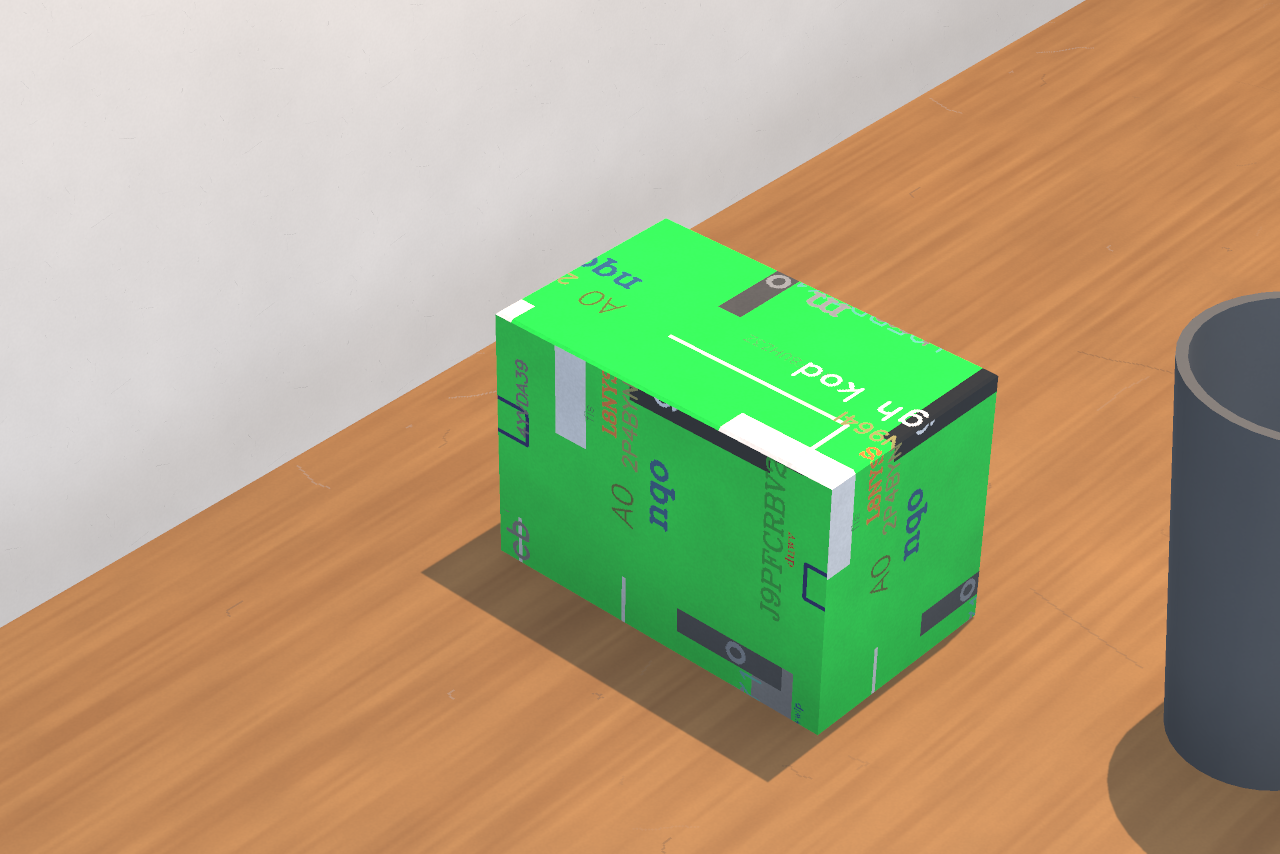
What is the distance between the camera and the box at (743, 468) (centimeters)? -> 70.5 cm
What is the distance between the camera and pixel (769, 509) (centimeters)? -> 70.5 cm
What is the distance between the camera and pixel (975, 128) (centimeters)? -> 99.6 cm
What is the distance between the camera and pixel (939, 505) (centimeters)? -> 73.0 cm
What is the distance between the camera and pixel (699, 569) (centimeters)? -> 73.5 cm
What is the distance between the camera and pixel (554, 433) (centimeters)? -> 75.3 cm
